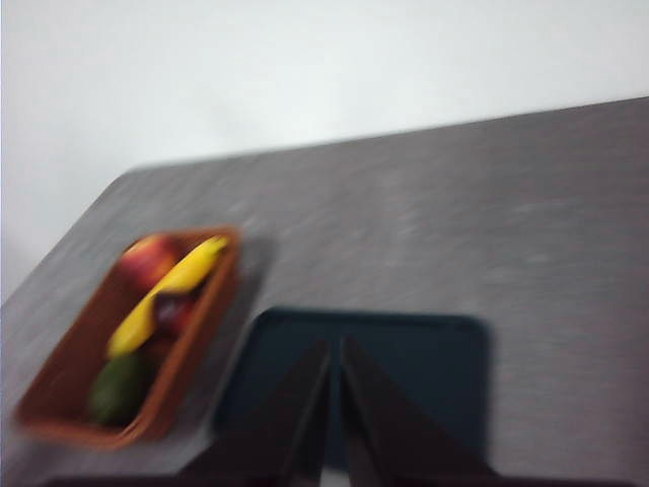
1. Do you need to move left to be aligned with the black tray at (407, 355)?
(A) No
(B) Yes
(A) No
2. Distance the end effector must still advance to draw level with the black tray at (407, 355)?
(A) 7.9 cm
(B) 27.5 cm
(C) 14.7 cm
(B) 27.5 cm
